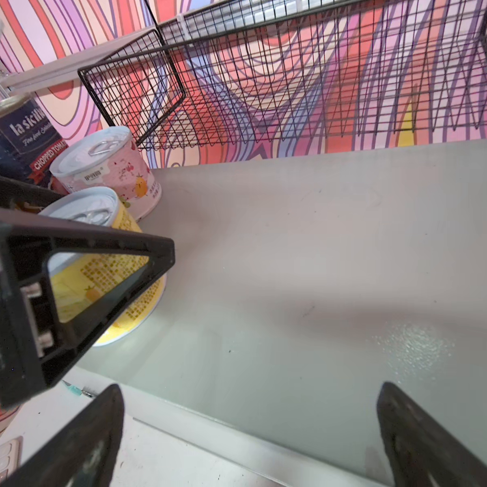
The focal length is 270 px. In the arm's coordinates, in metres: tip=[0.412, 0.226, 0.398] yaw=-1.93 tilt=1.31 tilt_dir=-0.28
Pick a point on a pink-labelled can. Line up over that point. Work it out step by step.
Pink-labelled can: at (103, 159)
Spot straight below the gripper: (265, 430)
Gap right in the image: about -0.108 m
Gap up in the image: about 0.172 m
Image right, in the arm's axes = (cos(yaw), sin(yaw)) = (cos(-1.93), sin(-1.93)) = (-0.352, -0.936)
Image up, in the arm's axes = (-sin(yaw), cos(yaw)) = (0.936, -0.352)
Move = gap right * image right + gap up * image up = -0.108 * (-0.352, -0.936) + 0.172 * (0.936, -0.352) = (0.199, 0.041) m
Goal = tip + move = (0.412, 0.226) + (0.199, 0.041) = (0.611, 0.267) m
Length of the move = sqrt(0.199^2 + 0.041^2) = 0.203 m
Lined up already (within 0.02 m)? 0.203 >= 0.02, so no
